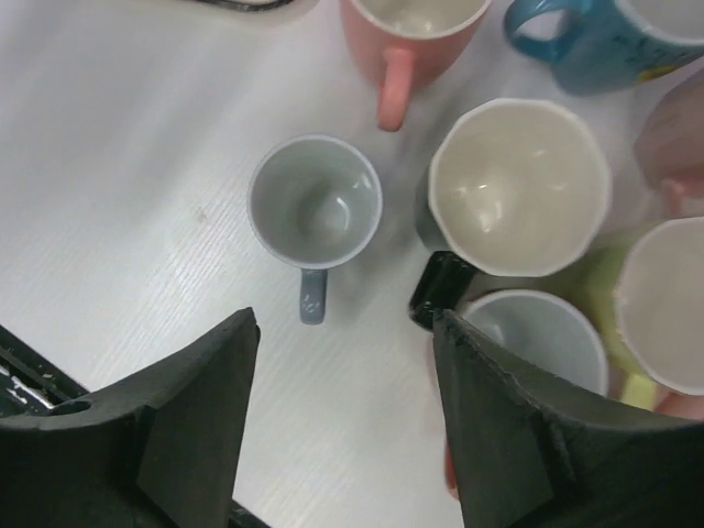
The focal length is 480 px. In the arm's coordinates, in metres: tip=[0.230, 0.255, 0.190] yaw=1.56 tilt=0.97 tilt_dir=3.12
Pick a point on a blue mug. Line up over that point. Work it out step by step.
Blue mug: at (627, 41)
Where the gripper would land: (343, 311)
Error right in the picture ≈ 0.145 m
Error up in the picture ≈ 0.138 m
Picture right, in the arm's axes = (cos(yaw), sin(yaw)) = (cos(1.56), sin(1.56)) = (0.011, 1.000)
Picture up, in the arm's axes = (-sin(yaw), cos(yaw)) = (-1.000, 0.011)
Move = error right * picture right + error up * picture up = 0.145 * (0.011, 1.000) + 0.138 * (-1.000, 0.011) = (-0.136, 0.147) m
New position = tip + move = (0.230, 0.255) + (-0.136, 0.147) = (0.094, 0.402) m
Length of the move = sqrt((-0.136)^2 + 0.147^2) = 0.200 m
Lined up to begin with (within 0.02 m)? 0.200 >= 0.02, so no
